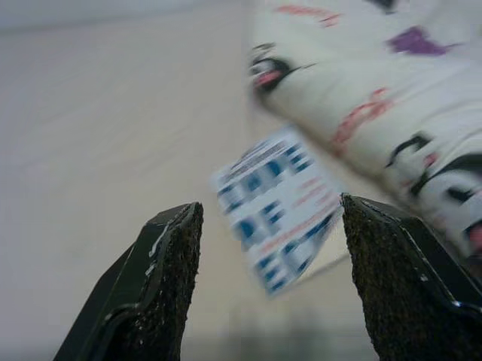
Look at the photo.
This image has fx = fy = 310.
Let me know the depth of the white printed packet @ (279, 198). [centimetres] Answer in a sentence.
Looking through the camera, the white printed packet @ (279, 198) is about 38.7 cm away.
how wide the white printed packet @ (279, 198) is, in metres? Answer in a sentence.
The estimated width of the white printed packet @ (279, 198) is 0.137 m.
